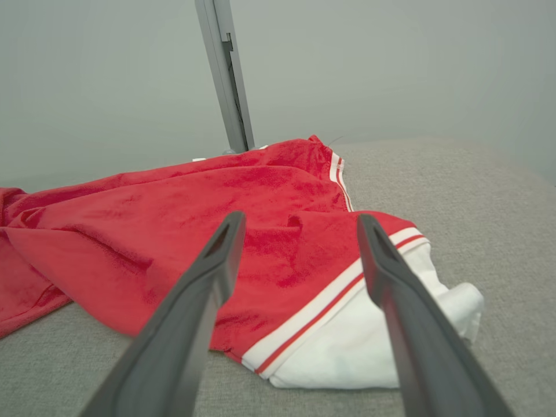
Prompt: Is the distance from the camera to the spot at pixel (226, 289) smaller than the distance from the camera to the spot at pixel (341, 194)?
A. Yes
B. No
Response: A

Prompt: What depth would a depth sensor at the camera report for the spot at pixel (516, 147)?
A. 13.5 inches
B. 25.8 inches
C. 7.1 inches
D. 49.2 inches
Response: B

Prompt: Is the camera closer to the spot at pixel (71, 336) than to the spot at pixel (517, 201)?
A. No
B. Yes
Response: B

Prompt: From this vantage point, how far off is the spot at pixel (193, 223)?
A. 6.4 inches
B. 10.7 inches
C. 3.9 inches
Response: B

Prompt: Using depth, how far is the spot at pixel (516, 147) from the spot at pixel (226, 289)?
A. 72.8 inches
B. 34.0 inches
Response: B

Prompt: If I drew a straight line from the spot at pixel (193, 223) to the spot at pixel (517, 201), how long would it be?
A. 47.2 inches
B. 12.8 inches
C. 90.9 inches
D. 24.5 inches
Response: B

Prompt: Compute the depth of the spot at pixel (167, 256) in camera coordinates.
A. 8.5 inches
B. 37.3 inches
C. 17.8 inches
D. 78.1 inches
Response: A

